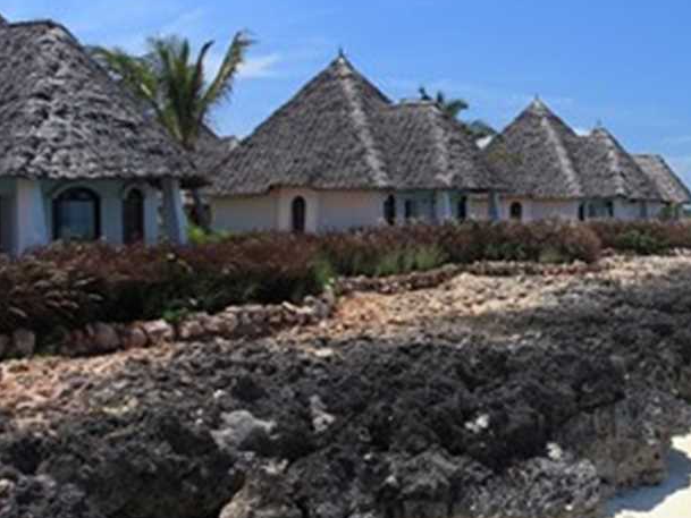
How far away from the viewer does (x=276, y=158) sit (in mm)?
25369

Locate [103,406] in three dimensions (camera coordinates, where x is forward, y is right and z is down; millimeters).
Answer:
(7263, -1309, 830)

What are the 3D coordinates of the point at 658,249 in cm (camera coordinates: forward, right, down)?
(2718, 719, -20)

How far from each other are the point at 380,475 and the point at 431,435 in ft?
1.98

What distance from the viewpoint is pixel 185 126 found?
27.6 m

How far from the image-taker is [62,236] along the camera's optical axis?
16.8 m

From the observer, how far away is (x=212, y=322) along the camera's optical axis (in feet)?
36.6

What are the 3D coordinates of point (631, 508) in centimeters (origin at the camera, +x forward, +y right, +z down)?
(878, 211, 187)

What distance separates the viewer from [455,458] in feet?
23.1

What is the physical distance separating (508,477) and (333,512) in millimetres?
1235

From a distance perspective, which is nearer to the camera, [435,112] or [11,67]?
[11,67]

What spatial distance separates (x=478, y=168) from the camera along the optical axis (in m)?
27.3

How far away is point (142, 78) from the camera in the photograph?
1087 inches

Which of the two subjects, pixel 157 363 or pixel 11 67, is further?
pixel 11 67

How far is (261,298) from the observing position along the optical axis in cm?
1255

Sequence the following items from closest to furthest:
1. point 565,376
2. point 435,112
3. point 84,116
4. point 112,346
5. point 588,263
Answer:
point 565,376 < point 112,346 < point 84,116 < point 588,263 < point 435,112

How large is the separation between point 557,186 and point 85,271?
25.1 m

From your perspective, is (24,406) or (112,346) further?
(112,346)

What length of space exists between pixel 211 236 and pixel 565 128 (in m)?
20.5

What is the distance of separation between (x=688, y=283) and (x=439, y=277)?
368 centimetres

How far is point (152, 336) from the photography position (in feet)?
34.8

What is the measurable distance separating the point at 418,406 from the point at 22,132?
961 cm

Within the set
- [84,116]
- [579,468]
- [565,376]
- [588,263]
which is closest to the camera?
[579,468]
